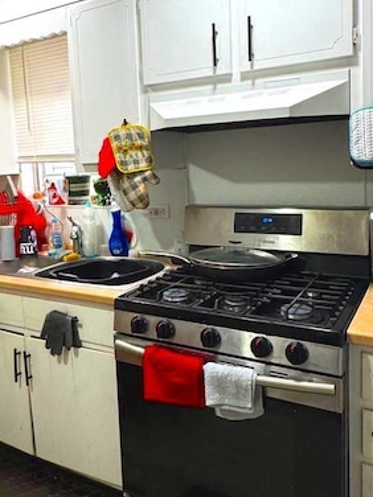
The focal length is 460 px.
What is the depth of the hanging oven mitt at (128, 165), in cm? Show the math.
Edges: (125, 119), (140, 210)
Real size ≈ 40.0 cm
Size in pixels = sqrt((140 - 125)^2 + (210 - 119)^2) = 92 px
Depth = focal length * real size / size in pixels = 460 * 40.0 / 92 = 200.0 cm
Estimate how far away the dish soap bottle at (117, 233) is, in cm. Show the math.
Edges: (118, 209), (118, 257)
Real size ≈ 23.9 cm
Size in pixels = 257 - 209 = 48 px
Depth = focal length * real size / size in pixels = 460 * 23.9 / 48 = 229.0 cm
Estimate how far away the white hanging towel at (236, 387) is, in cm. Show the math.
Edges: (204, 391), (261, 391)
Real size ≈ 17.5 cm
Size in pixels = 261 - 204 = 57 px
Depth = focal length * real size / size in pixels = 460 * 17.5 / 57 = 141.2 cm
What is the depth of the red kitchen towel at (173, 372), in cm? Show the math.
Edges: (173, 349), (173, 405)
Real size ≈ 18.4 cm
Size in pixels = 405 - 349 = 56 px
Depth = focal length * real size / size in pixels = 460 * 18.4 / 56 = 151.1 cm
